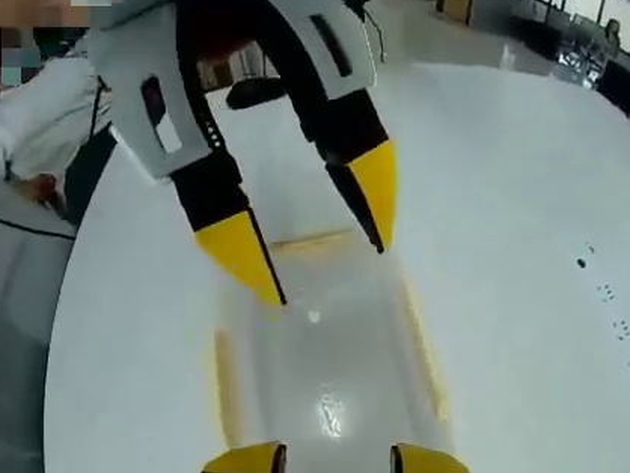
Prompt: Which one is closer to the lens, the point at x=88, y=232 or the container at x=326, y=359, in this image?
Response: the container at x=326, y=359

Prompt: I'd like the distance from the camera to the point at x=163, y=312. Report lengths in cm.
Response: 26.1 centimetres

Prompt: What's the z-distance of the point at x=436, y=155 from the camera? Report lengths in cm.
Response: 35.5 centimetres

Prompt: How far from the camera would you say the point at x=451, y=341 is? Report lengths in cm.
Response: 21.8 centimetres

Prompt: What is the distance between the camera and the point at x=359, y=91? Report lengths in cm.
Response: 10.9 centimetres

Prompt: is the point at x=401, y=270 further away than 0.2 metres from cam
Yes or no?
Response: yes

